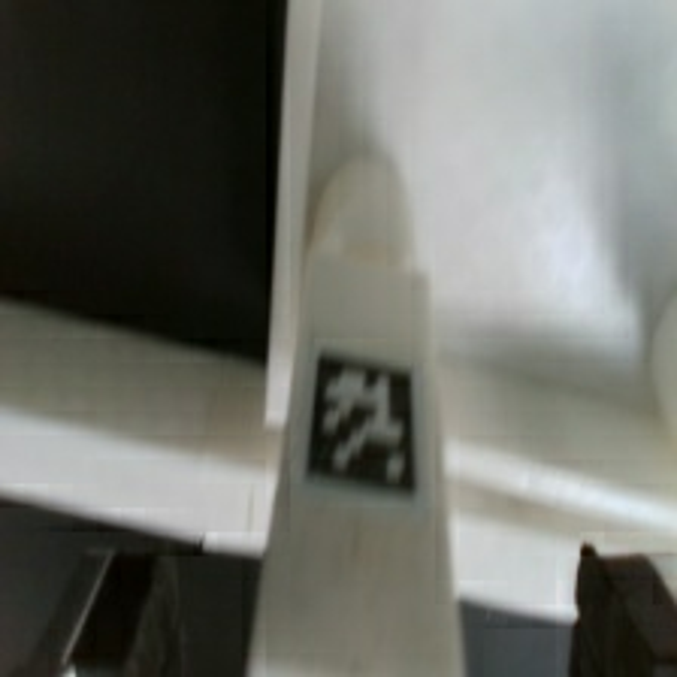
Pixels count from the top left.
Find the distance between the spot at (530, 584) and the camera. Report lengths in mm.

163

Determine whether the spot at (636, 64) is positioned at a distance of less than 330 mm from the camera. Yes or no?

yes

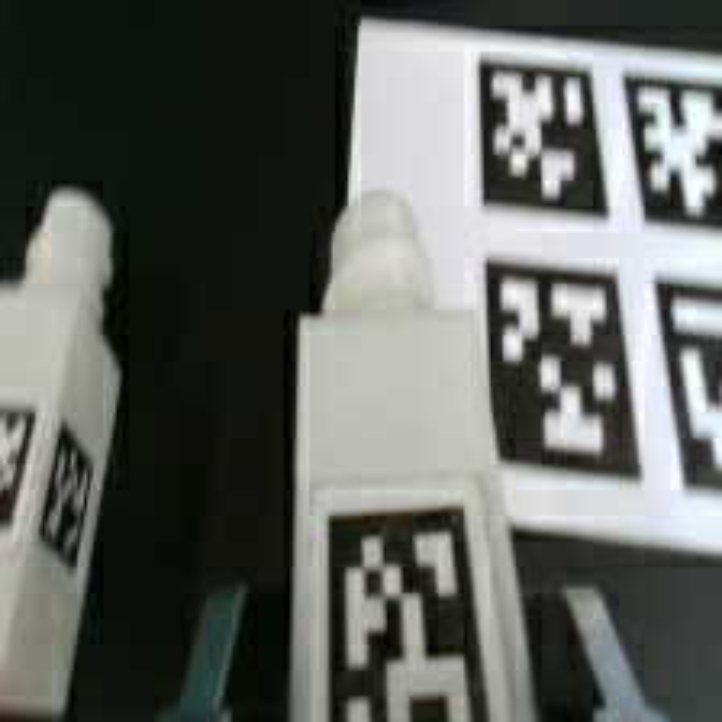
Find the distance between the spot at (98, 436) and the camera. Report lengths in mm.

159

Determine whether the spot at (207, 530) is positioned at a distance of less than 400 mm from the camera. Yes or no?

yes

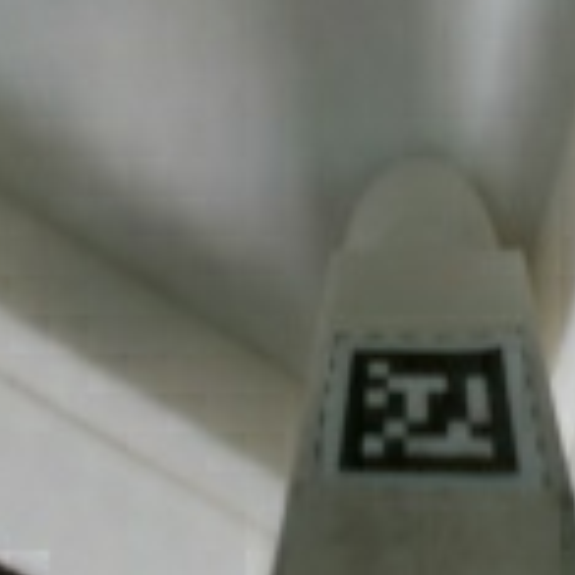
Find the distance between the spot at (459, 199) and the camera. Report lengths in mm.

139

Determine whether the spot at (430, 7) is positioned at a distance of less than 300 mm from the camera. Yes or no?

yes

